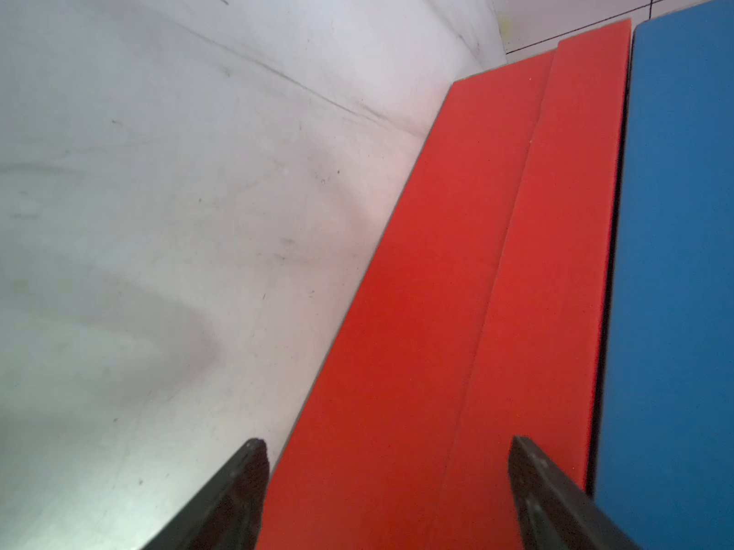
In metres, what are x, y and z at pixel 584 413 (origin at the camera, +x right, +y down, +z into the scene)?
(0.070, 0.042, 0.098)

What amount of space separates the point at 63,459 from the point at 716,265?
0.695 feet

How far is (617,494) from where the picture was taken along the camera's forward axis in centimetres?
8.7

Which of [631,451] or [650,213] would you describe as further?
[650,213]

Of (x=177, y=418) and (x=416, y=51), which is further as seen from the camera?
(x=416, y=51)

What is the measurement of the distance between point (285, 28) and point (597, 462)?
0.635ft

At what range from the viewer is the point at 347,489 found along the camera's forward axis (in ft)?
0.403

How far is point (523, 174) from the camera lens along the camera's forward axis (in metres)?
0.160

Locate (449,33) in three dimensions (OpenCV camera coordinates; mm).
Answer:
(68, -187, 253)

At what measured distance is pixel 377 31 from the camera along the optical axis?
18.3 cm

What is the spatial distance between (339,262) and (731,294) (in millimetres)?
153

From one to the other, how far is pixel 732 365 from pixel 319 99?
0.181m

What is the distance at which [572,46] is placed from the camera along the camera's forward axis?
19.1cm

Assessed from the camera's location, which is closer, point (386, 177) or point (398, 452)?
point (398, 452)

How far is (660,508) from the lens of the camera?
8.2cm

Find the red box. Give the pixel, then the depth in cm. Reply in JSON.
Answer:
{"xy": [426, 309], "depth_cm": 15.0}

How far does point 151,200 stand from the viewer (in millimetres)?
103

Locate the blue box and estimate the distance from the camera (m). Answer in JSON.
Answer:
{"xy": [713, 238], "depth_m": 0.105}

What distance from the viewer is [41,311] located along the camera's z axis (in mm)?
85
